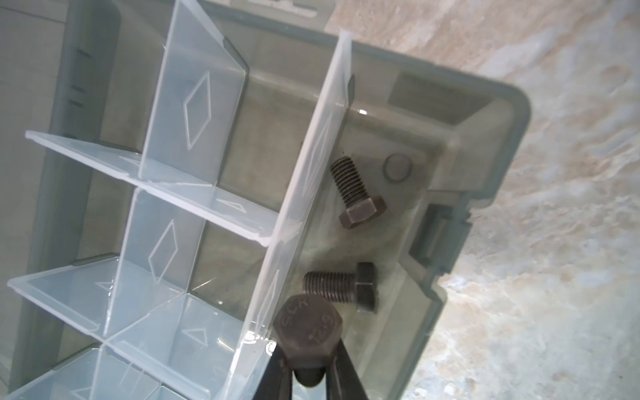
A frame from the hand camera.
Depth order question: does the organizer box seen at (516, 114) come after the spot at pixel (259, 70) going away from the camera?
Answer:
No
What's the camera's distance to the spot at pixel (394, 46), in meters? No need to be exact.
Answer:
Approximately 0.12m
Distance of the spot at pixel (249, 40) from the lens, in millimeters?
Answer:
Approximately 106mm
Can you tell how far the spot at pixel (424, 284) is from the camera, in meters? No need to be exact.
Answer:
Approximately 0.09m
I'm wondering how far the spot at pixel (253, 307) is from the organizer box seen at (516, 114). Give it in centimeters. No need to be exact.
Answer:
Approximately 12cm
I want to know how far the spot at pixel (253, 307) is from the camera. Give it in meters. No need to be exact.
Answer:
Approximately 0.09m
